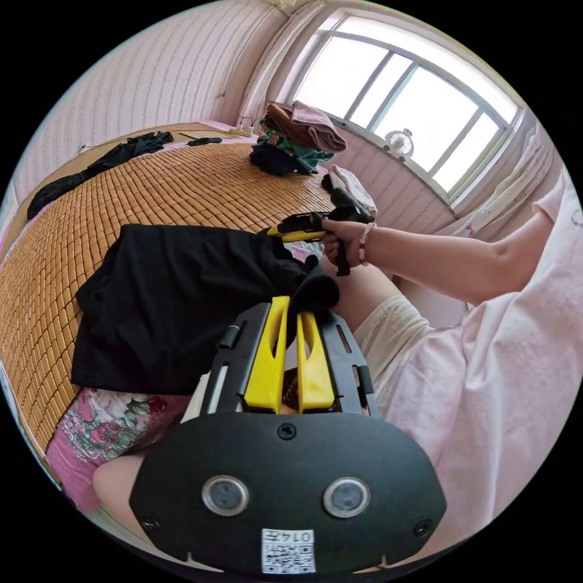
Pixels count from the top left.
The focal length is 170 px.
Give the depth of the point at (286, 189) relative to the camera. 71.3 centimeters
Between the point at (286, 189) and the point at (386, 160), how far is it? 148.3 centimeters
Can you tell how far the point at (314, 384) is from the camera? 6.7 centimeters
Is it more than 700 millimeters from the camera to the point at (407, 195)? Yes
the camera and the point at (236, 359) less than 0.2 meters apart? Yes
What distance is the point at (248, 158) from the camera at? 81.1 centimeters
